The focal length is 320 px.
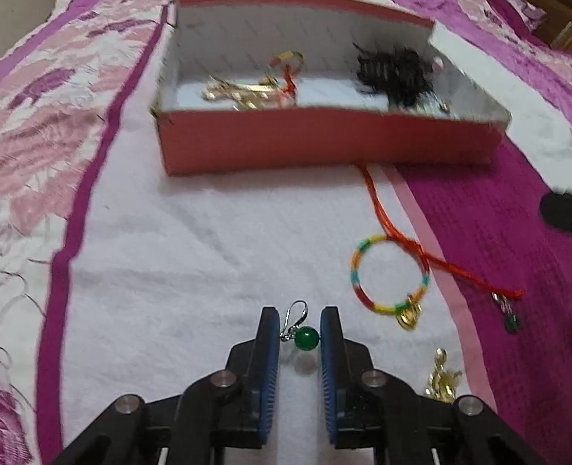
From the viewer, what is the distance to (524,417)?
0.361 ft

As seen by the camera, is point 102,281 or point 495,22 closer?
point 102,281

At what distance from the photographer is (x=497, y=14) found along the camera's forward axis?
94.5 centimetres

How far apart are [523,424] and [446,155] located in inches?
7.62

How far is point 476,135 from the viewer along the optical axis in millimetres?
203

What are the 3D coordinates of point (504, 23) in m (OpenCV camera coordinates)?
(0.975, -0.960, 0.929)

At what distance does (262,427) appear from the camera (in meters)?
0.067

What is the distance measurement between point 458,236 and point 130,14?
653mm

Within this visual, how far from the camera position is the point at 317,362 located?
12.6 centimetres

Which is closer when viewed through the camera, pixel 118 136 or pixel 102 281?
pixel 102 281

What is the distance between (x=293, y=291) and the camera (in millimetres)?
146

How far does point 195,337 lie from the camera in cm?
12.8

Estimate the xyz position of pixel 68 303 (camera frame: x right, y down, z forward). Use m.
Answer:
(-0.109, 0.034, 0.127)

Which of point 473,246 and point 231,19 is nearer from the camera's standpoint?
point 473,246

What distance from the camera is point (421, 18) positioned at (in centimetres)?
25.8

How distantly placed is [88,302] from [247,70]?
0.256m

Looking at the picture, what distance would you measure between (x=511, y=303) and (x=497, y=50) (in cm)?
78.0

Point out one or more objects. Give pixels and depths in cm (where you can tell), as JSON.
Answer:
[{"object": "rainbow bracelet", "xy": [389, 277]}, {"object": "red cord", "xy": [452, 268]}, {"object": "black hair clip", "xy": [393, 73], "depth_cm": 27.0}, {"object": "green bead earring", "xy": [306, 339], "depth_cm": 11.9}, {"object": "gold earring", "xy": [442, 376], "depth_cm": 12.5}, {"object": "red box", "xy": [329, 147], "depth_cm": 18.9}]
